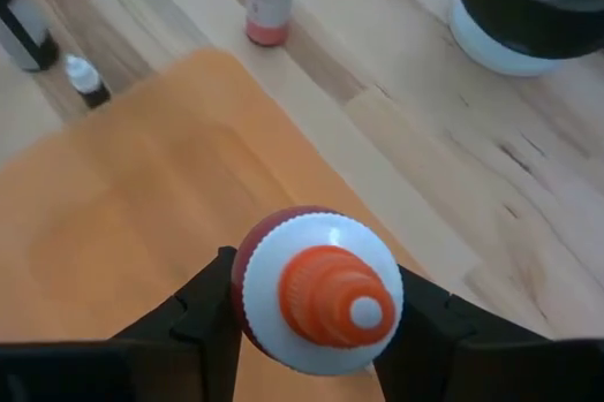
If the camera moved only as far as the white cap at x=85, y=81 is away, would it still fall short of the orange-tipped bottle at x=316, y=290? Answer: no
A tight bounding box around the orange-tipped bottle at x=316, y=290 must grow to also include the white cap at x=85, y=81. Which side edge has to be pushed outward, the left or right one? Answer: left
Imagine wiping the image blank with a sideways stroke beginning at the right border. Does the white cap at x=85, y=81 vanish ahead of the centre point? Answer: no
